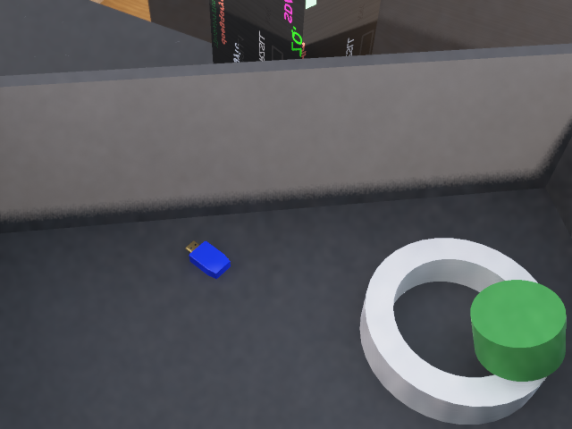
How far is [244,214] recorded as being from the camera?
1.425ft

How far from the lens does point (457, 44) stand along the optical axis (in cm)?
82.4

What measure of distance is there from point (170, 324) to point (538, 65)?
25.9 cm

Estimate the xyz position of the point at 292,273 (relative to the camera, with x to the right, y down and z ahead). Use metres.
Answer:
(0.004, 0.037, 0.406)

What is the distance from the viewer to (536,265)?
416 mm

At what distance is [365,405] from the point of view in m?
0.353

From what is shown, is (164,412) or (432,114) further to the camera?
(432,114)

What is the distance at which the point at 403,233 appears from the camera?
429 millimetres

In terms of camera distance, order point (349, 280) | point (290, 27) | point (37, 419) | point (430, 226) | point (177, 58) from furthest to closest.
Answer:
1. point (177, 58)
2. point (430, 226)
3. point (349, 280)
4. point (290, 27)
5. point (37, 419)

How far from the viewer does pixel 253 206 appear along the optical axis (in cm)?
43.2

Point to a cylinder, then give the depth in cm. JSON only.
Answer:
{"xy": [518, 330], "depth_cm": 32.6}

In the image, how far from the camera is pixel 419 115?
388 millimetres

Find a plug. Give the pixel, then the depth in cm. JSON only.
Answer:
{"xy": [208, 258], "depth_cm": 40.2}

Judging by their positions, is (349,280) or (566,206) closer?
(349,280)

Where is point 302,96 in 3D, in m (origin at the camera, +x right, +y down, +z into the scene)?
(0.009, -0.066, 0.363)

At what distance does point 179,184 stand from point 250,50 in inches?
3.81

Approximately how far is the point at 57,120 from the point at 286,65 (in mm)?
127

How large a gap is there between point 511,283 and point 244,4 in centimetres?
22.4

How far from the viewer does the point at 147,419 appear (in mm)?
344
